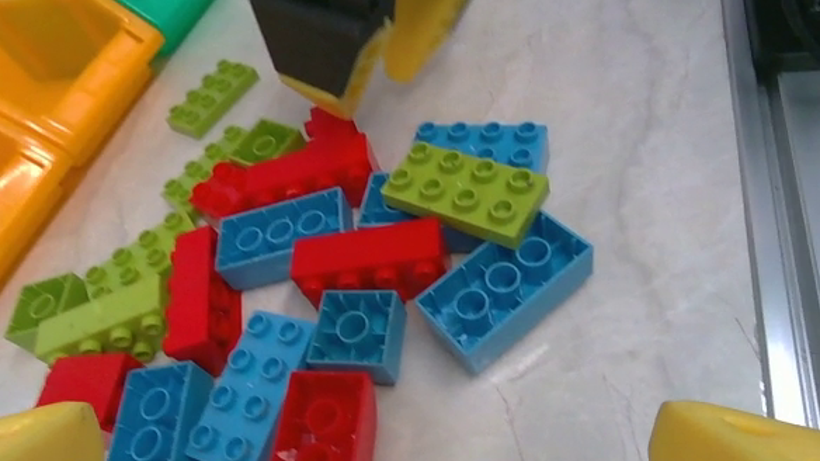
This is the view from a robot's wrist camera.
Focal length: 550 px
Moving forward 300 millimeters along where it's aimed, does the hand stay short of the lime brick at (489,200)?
No.
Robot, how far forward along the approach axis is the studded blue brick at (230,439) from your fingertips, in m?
0.080 meters.
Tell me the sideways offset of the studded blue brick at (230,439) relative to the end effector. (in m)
0.053 meters left.
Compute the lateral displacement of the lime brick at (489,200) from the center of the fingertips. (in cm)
4.6 centimeters right.
